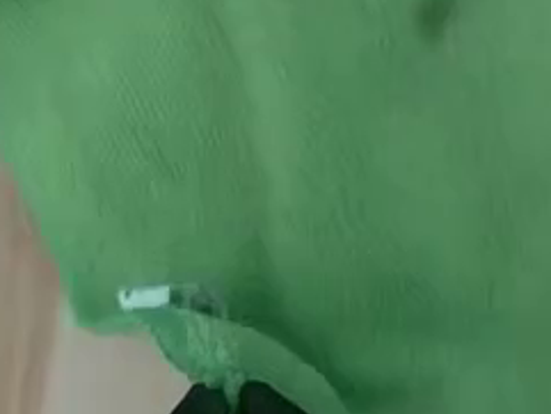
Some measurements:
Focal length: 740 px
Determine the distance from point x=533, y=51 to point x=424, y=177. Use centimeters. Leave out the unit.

2.4

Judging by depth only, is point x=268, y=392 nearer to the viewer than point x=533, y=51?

yep

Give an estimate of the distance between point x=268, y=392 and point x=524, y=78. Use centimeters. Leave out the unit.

6.3

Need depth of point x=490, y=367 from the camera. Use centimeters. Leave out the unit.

12.6

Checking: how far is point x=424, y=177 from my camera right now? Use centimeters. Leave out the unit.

12.6

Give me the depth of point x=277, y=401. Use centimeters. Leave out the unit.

9.7

